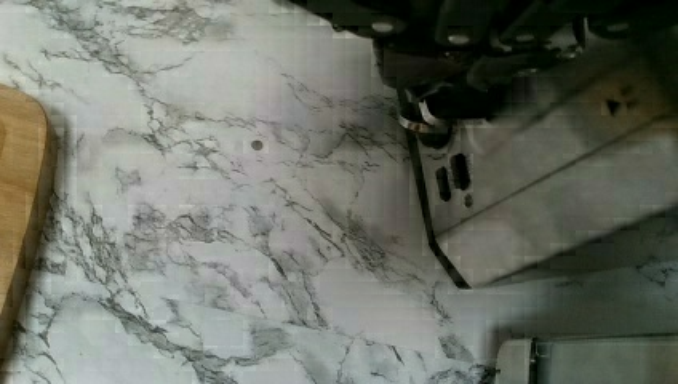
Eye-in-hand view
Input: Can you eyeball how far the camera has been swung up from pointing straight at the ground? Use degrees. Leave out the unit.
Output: 25
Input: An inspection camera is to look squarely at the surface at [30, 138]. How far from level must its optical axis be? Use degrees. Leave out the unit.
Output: 88
